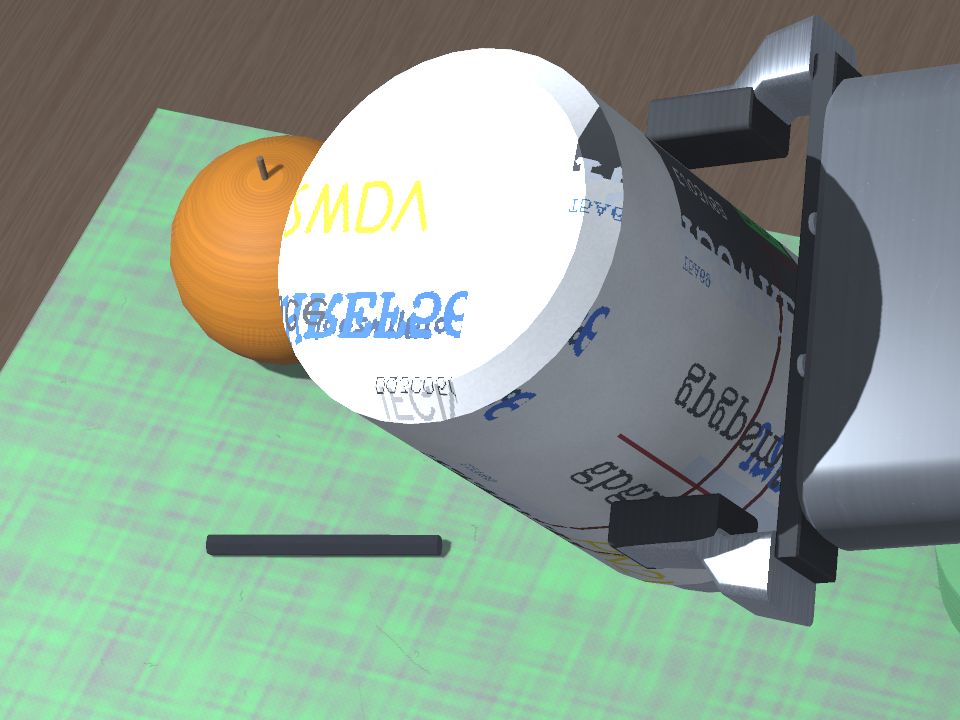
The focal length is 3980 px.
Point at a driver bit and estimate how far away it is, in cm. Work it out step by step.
Position in the image: (324, 545)
Edges: (206, 545), (441, 545)
Size in pixels = 441 - 206 = 235 px
Physical size: about 8.3 cm
Depth = focal length * physical size / size in pixels = 3980 * 8.3 / 235 = 140.6 cm
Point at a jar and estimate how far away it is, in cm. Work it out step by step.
Position in the image: (541, 300)
Edges: (317, 154), (783, 437)
Size in pixels = sqrt((783 - 317)^2 + (437 - 154)^2) = 545 px
Physical size: about 12.7 cm
Depth = focal length * physical size / size in pixels = 3980 * 12.7 / 545 = 92.7 cm
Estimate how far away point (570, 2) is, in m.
2.591
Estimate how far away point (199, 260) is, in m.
1.387
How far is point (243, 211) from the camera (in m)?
1.381
